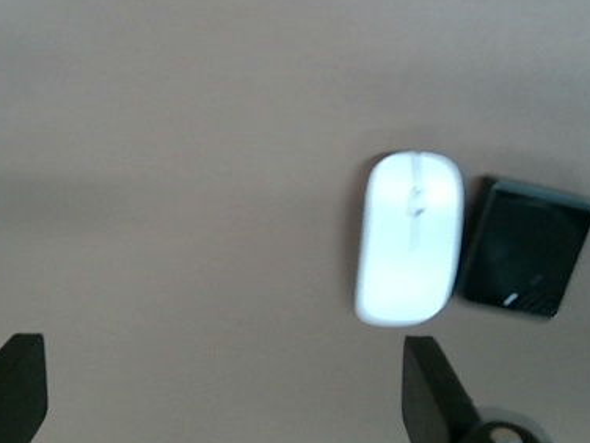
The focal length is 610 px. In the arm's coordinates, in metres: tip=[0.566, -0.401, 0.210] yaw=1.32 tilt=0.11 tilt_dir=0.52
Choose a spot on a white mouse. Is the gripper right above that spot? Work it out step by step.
White mouse: at (411, 222)
Where the gripper would land: (218, 184)
Offset right in the image ≈ 0.113 m
Offset up in the image ≈ -0.022 m
Image right, in the arm's axes = (cos(yaw), sin(yaw)) = (cos(1.32), sin(1.32)) = (0.248, 0.969)
Image up, in the arm's axes = (-sin(yaw), cos(yaw)) = (-0.969, 0.248)
Move = offset right × image right + offset up × image up = 0.113 × (0.248, 0.969) + (-0.022) × (-0.969, 0.248) = (0.049, 0.104) m
Target = tip + move = (0.566, -0.401) + (0.049, 0.104) = (0.615, -0.297) m
Length of the move = √(0.049² + 0.104²) = 0.115 m
Lined up (within 0.02 m)? 0.115 ≥ 0.02, so no
